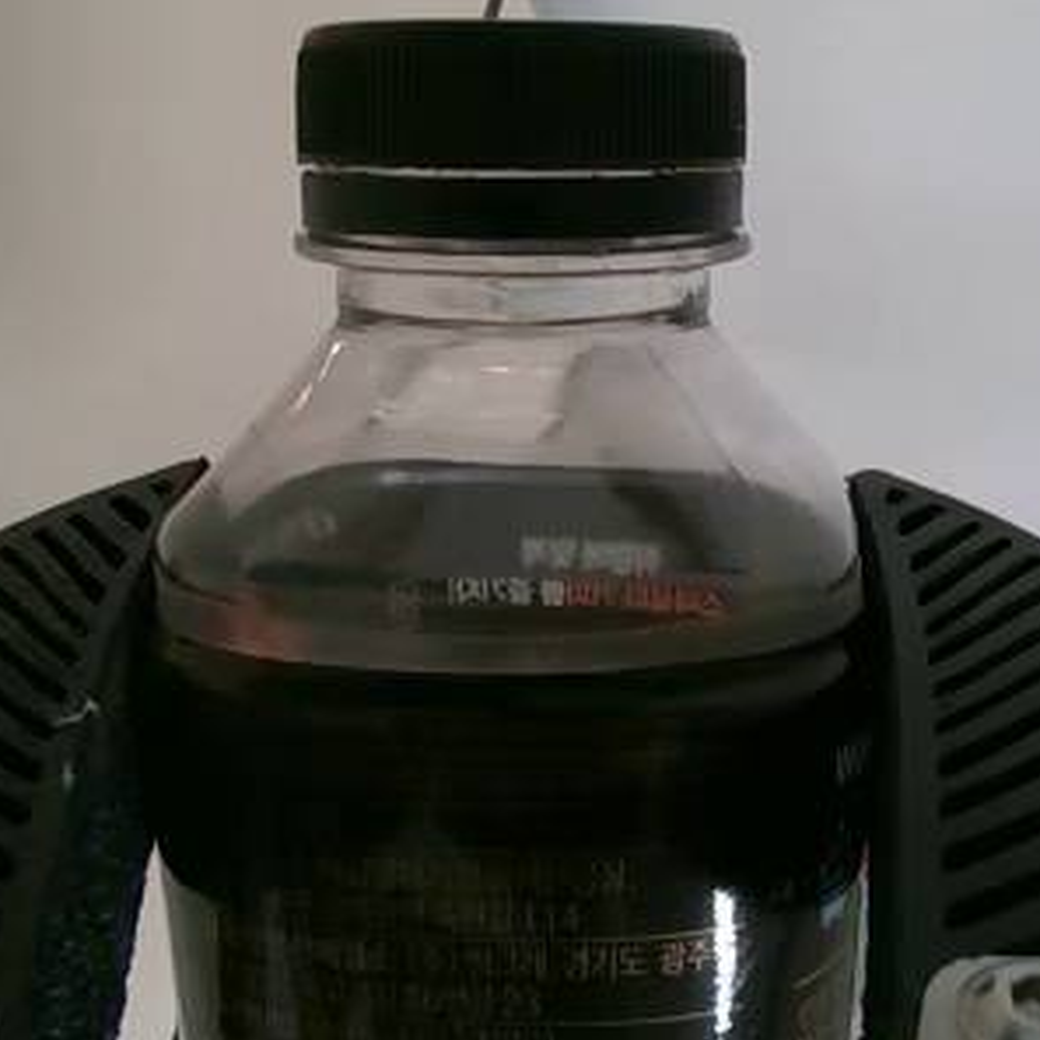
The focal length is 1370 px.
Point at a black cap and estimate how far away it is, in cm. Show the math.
Position in the image: (439, 127)
Endpoints: (299, 133), (744, 133)
Size in the image = 744 − 299 = 445 px
True size ≈ 3.5 cm
Depth = focal length × true size ÷ size in the image = 1370 × 3.5 ÷ 445 = 10.8 cm
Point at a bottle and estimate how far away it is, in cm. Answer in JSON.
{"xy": [502, 712], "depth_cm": 9.2}
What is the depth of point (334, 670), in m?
0.094
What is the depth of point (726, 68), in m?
0.107
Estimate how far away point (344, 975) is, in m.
0.096
